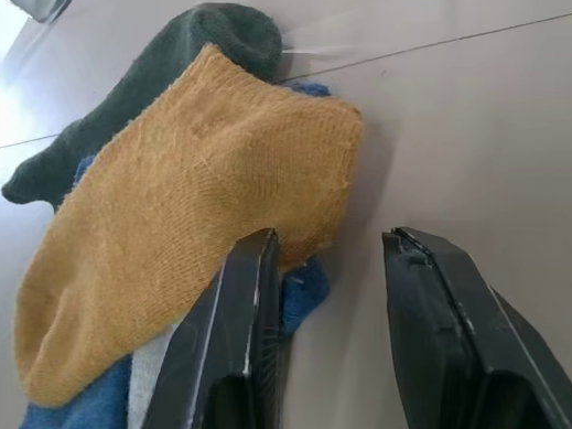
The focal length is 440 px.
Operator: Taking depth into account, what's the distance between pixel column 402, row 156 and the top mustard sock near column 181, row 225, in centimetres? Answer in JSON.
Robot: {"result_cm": 6.2}
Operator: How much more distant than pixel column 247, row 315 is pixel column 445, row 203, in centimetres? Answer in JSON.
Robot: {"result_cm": 3.8}
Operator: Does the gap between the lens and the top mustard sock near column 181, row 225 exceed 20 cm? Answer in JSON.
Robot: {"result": false}
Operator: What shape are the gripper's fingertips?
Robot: Tapered and angular
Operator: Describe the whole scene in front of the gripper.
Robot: A small pile of knitted fabric pieces that look like socks lies on a pale, smooth surface with thin seam lines. A mustard one is on top, with dark green, blue and light grey fabric around or beneath it. Two black gripper fingers reach in from the bottom of the view, the left one close to the pile.
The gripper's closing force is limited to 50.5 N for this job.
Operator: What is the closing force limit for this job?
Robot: 50.5 N
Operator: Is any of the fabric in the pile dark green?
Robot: Yes, one piece is.
